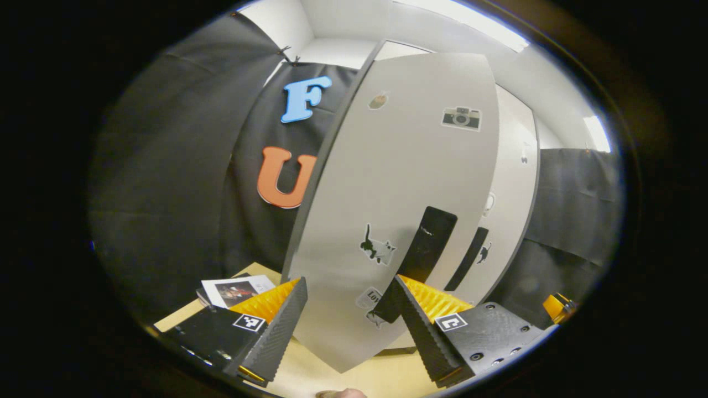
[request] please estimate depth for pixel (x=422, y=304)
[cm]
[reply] approximately 9.1cm
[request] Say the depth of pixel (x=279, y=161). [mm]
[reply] approximately 784mm
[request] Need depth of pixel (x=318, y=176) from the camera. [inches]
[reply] approximately 11.7in
